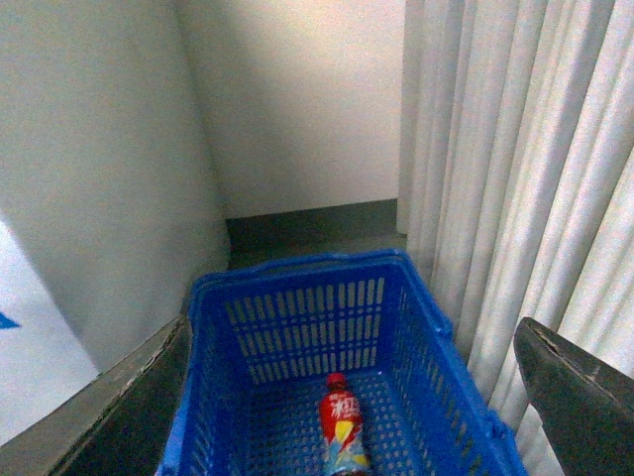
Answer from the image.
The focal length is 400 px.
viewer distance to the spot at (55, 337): 31.7 centimeters
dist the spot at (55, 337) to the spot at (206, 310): 24.6 centimeters
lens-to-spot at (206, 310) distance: 55.6 centimeters
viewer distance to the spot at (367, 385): 68.0 centimeters
